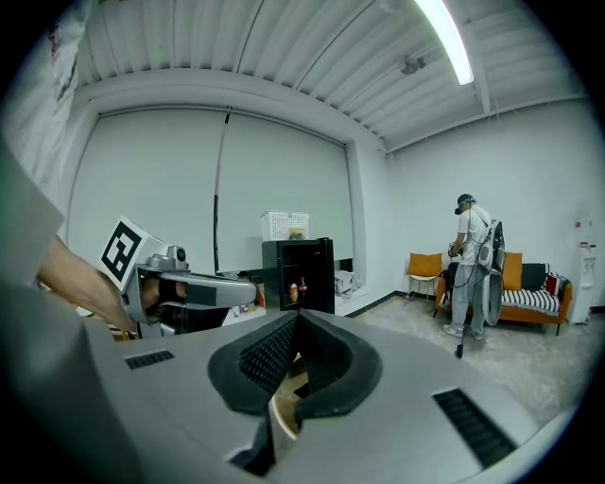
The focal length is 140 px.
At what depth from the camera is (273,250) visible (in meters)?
0.91

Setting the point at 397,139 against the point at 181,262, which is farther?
the point at 397,139

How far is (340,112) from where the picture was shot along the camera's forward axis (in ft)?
5.56

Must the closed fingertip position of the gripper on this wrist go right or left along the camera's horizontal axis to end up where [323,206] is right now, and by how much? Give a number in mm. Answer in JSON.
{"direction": "right", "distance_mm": 301}

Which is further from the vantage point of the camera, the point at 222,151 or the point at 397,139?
the point at 397,139

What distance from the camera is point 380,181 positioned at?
7.139 feet

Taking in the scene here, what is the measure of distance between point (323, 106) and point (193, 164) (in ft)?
5.95

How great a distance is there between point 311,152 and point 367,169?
0.94 meters

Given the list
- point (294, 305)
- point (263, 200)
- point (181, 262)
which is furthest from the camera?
point (263, 200)

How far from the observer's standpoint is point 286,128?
159.6 centimetres

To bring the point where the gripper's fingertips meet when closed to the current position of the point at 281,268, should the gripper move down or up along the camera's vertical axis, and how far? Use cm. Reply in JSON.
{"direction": "down", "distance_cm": 13.2}

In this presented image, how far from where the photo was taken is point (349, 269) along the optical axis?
6.926 ft

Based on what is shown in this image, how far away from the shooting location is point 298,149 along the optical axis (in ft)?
5.45

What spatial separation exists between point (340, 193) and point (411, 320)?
6.443ft

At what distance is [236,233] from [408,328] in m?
2.15

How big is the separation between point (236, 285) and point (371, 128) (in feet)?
9.77

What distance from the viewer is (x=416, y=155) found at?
1958mm

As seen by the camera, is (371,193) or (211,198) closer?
(211,198)

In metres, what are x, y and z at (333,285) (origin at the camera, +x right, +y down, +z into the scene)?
(0.235, 0.341, 1.000)

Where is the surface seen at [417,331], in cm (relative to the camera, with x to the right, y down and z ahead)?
(129.7, 102.9, 116.7)

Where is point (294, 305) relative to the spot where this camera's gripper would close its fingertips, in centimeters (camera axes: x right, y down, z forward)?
(-4.0, 44.5, 90.5)

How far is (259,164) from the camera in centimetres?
141.5

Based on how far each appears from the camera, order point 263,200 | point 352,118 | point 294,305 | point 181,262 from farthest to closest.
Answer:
point 352,118
point 263,200
point 294,305
point 181,262

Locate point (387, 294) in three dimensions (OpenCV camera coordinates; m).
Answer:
(1.471, 0.946, 2.140)

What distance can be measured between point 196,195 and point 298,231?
39.82 inches

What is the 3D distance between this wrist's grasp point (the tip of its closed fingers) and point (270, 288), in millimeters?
963

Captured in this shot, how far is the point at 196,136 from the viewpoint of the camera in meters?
1.09
